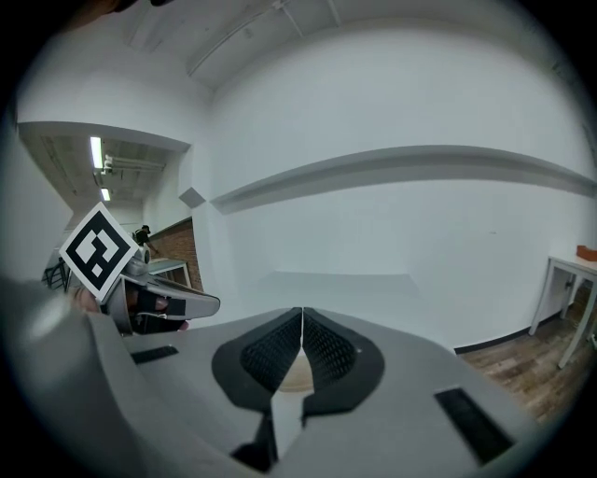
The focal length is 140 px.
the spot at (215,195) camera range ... 47.7 inches.
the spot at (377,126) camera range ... 23.2 inches.
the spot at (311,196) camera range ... 37.7 inches.
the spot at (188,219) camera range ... 71.3 inches.
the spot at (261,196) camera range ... 45.1 inches.
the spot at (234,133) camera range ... 40.6 inches.
